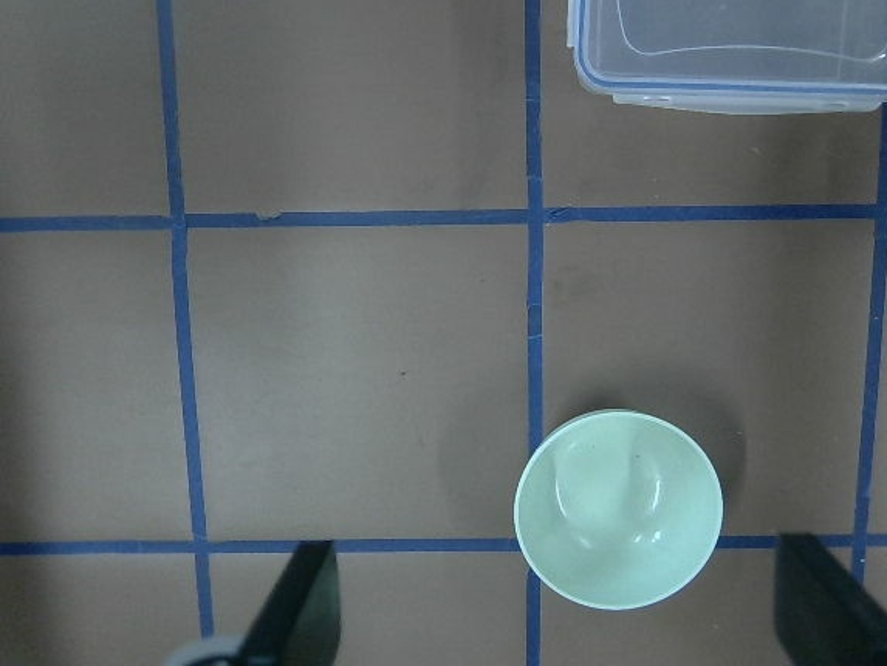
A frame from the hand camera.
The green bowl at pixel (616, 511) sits 20.4 in from the camera.
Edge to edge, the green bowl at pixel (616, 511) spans 5.2 in.
